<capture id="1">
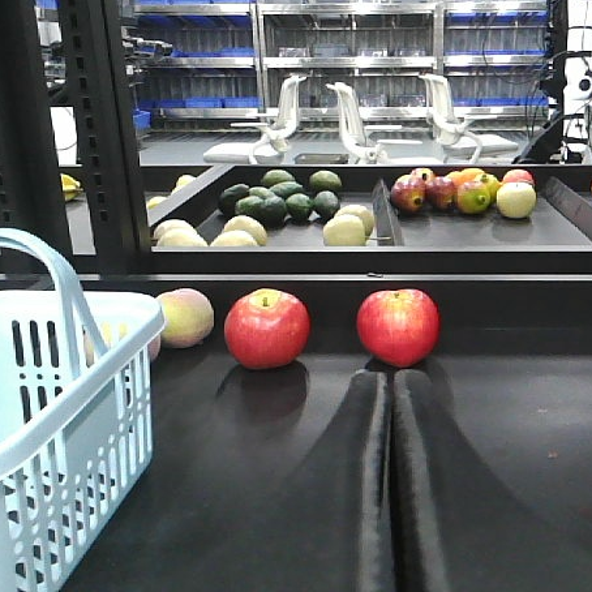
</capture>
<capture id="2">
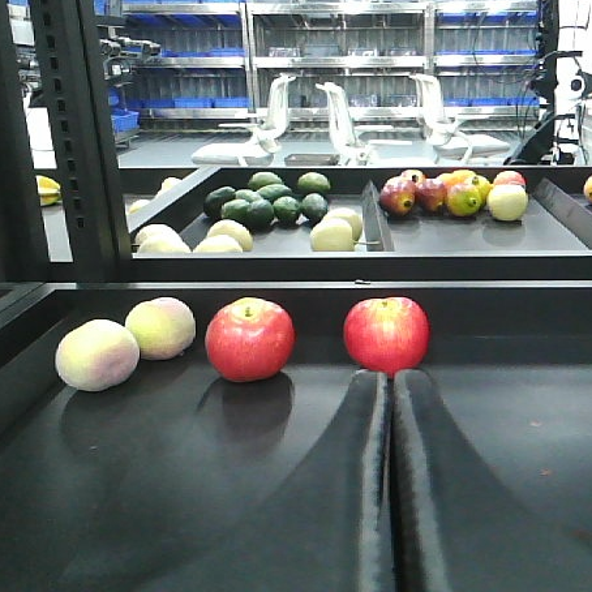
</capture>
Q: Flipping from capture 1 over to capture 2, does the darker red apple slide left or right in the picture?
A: left
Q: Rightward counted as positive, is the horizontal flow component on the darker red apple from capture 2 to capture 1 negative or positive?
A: positive
